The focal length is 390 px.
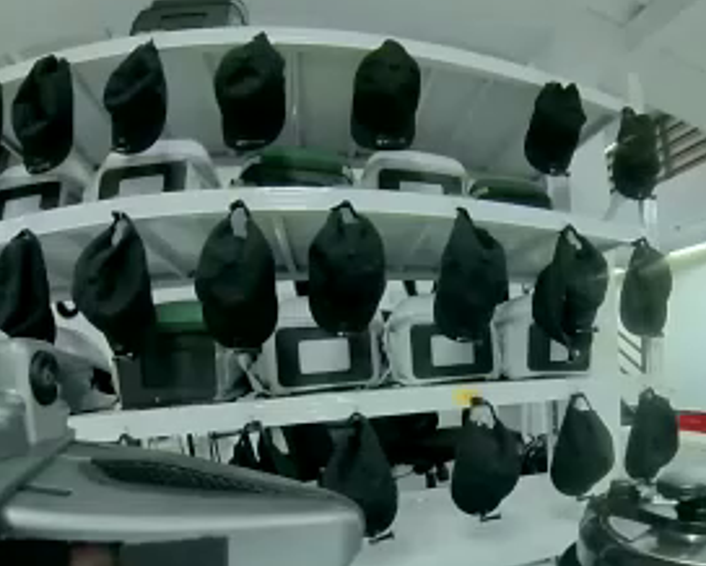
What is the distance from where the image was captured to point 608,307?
1.110 m

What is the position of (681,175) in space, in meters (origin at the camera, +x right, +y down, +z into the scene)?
(3.123, -1.365, 3.172)

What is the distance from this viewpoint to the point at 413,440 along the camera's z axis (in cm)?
186.7

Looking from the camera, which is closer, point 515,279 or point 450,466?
point 515,279

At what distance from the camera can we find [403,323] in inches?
40.34

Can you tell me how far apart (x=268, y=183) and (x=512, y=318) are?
0.757m

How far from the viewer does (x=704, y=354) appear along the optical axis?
136.04 inches

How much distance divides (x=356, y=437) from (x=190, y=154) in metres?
0.810

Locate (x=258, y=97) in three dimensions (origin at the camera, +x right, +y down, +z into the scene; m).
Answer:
(-0.205, -0.378, 0.858)

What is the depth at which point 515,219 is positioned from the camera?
90.2cm

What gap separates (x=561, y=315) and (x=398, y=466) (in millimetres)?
1355

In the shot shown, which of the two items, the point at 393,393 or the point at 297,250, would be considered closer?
the point at 393,393

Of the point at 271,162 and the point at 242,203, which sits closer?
the point at 242,203

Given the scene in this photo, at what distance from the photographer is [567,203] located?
145.5 centimetres

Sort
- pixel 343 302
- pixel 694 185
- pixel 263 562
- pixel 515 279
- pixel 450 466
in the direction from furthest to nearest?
pixel 694 185 → pixel 450 466 → pixel 515 279 → pixel 343 302 → pixel 263 562

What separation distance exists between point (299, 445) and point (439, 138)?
156.0cm

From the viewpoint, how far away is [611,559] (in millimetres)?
222

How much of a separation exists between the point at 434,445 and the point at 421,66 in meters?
1.547

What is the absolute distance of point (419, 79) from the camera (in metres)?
0.891

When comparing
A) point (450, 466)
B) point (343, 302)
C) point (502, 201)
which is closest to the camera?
point (343, 302)

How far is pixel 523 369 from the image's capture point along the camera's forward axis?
1.022 meters

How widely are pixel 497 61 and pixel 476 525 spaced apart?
50.18 inches

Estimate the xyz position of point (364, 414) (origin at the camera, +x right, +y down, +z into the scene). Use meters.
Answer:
(0.015, 0.259, 0.780)
